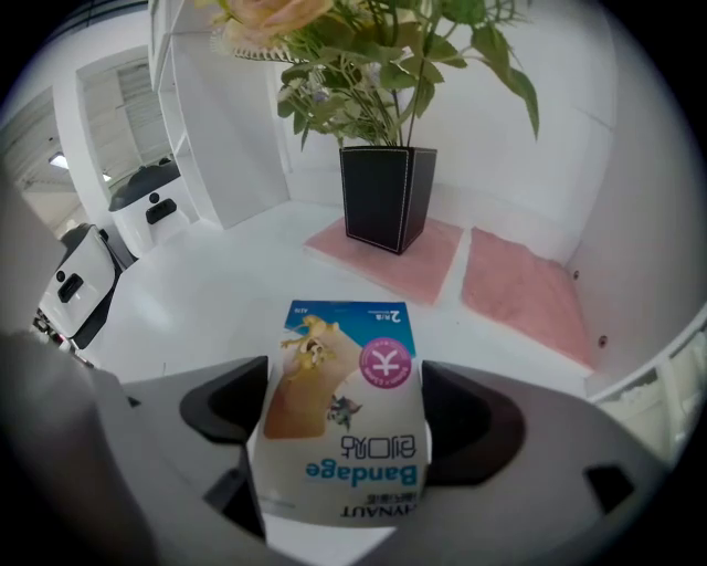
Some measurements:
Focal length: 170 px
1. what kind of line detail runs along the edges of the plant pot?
light-colored stitching
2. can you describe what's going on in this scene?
a gripper is holding a bandage package upside down over a white surface. behind it, a dark pot of flowers and leaves sits on a pink cloth, with another pink cloth to the right. some white and black devices are off to the left.
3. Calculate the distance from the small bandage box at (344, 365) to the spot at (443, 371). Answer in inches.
roughly 2.2 in
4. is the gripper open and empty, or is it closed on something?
it's closed on something, with a small package held between its jaws.
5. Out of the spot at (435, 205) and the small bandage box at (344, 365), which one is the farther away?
the spot at (435, 205)
